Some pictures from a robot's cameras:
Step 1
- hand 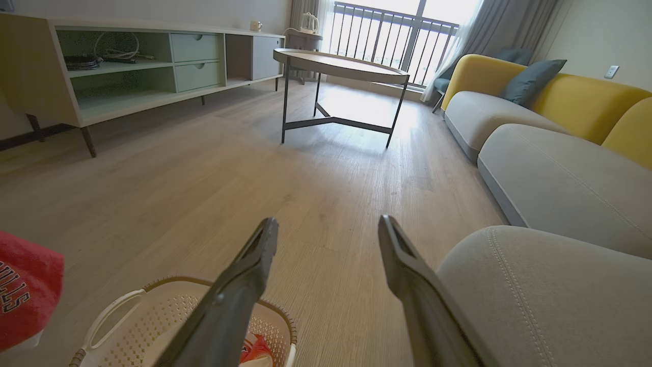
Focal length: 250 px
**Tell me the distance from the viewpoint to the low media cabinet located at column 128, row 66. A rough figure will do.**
43 inches

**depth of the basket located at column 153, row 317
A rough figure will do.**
17 inches

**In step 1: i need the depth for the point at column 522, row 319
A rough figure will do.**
11 inches

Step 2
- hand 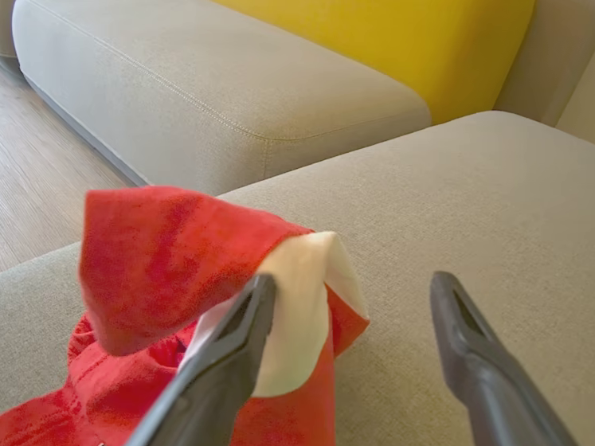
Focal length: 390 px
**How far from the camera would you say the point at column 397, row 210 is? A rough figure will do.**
16 inches

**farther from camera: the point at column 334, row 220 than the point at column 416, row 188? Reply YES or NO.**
NO

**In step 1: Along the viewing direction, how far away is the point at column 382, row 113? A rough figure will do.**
99 inches

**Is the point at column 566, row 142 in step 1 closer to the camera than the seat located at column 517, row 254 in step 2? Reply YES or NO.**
NO

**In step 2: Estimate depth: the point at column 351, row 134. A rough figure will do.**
25 inches

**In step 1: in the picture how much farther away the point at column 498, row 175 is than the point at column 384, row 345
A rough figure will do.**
25 inches

